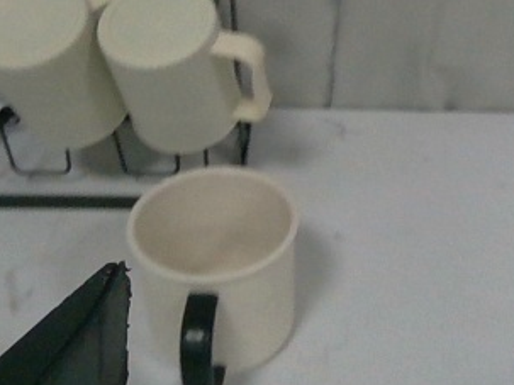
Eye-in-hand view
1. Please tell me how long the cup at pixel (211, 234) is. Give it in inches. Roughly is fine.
5 in.
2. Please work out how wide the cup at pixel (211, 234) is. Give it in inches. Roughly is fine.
About 3 in.
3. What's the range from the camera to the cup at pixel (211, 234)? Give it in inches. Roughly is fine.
About 17 in from the camera.
